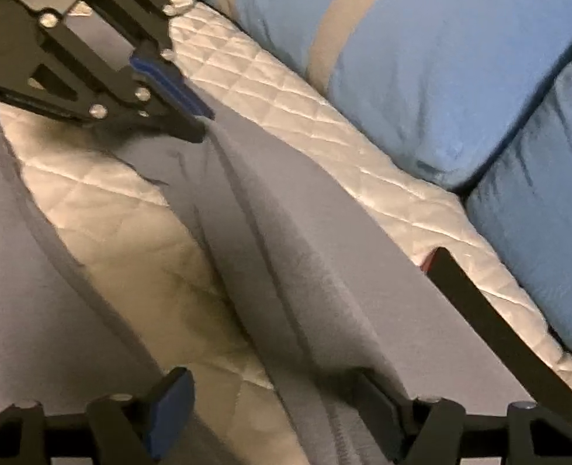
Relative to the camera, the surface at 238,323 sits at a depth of 8 in.
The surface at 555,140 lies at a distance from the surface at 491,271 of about 5 in.
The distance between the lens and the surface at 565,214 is 11 in.
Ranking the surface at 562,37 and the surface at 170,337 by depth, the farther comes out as the surface at 562,37.
